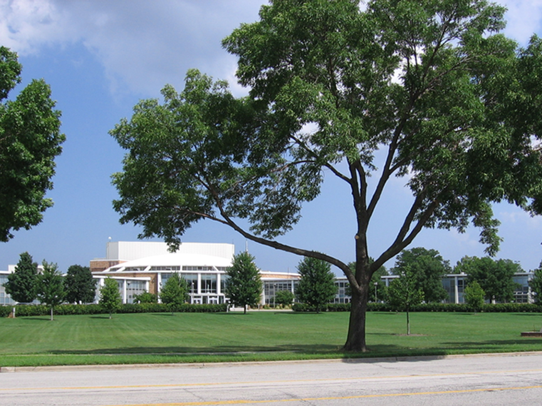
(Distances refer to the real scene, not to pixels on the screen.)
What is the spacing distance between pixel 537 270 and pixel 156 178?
228 ft

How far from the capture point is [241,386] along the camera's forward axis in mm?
11768

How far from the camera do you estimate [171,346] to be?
28861 mm

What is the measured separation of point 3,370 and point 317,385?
8784 mm

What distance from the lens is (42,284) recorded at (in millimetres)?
66331

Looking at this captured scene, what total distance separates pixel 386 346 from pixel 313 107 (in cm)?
1350

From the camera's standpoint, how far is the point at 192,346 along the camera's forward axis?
28633 millimetres

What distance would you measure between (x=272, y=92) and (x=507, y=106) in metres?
7.53

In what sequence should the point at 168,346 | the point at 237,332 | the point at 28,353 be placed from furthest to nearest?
1. the point at 237,332
2. the point at 168,346
3. the point at 28,353

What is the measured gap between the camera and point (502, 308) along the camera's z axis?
252ft

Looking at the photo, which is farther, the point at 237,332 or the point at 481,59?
the point at 237,332

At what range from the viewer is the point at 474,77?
65.4ft

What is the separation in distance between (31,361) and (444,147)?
1393 centimetres

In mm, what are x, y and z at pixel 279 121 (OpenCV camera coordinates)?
(282, -2625, 18202)

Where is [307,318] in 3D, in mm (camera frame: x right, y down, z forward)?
(4351, 13784, 67978)

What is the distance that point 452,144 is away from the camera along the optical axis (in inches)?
724

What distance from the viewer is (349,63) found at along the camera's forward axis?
18.5m

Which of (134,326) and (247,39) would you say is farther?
(134,326)

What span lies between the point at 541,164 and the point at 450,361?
6767 mm

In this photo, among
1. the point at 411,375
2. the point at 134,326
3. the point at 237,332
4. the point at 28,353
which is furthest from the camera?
the point at 134,326

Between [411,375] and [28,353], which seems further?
[28,353]

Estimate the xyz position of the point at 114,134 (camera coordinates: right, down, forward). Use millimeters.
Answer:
(-5457, -2390, 20057)

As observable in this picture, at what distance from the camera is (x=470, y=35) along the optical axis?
18413mm
